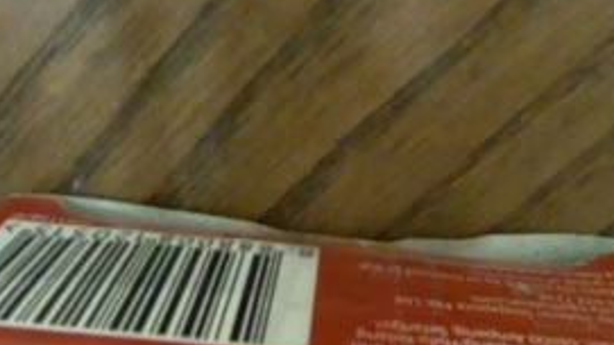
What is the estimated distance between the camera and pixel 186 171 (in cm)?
8.0

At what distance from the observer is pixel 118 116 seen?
7.8 centimetres

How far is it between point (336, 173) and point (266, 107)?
1.0cm

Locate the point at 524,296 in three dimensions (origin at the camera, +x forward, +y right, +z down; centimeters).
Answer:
(6.9, 2.1, 1.2)

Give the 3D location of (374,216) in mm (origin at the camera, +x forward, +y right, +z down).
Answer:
(80, 8, 5)

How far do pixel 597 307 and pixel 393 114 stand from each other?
28 millimetres

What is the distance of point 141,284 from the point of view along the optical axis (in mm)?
66

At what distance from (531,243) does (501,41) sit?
0.022 metres

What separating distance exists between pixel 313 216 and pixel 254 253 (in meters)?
0.010

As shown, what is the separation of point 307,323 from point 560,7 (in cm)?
3.9

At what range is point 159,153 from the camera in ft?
0.259

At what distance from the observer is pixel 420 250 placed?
0.261 feet

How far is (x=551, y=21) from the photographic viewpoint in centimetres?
7.1

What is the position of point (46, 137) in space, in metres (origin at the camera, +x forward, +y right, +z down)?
(0.079, -0.028, -0.004)

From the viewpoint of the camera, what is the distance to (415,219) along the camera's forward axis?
0.080 m

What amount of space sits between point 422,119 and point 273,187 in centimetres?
1.8

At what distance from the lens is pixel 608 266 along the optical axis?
3.02 inches

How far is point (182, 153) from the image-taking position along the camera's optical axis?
0.259ft
